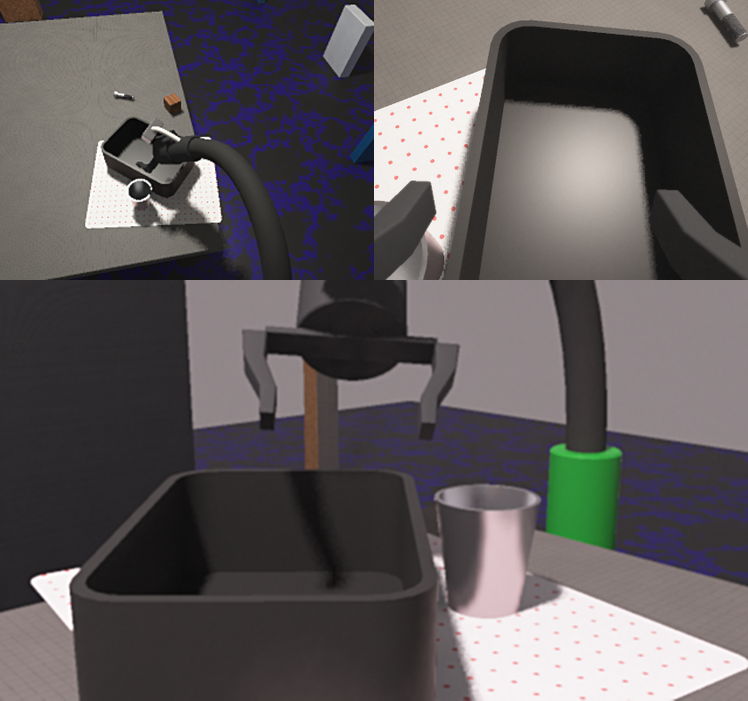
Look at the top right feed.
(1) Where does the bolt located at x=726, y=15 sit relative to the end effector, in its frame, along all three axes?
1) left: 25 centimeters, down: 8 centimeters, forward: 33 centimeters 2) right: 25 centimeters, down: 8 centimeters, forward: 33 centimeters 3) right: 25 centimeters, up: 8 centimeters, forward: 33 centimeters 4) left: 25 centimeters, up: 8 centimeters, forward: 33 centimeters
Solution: 3
